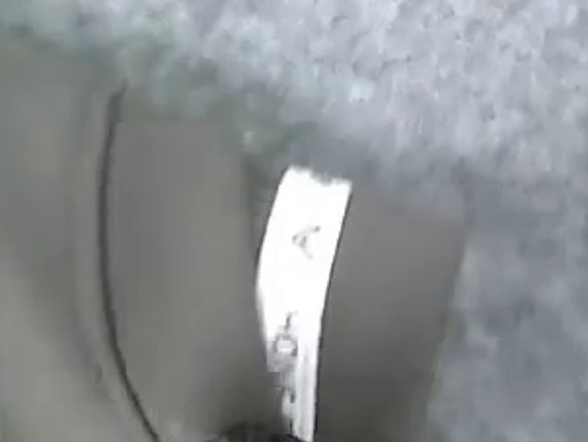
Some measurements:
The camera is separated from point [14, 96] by fourteen centimetres.
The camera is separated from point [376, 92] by fifteen centimetres.
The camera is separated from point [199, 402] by fourteen centimetres.
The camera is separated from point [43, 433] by fourteen centimetres.
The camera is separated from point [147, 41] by fifteen centimetres.
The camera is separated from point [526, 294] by fifteen centimetres.
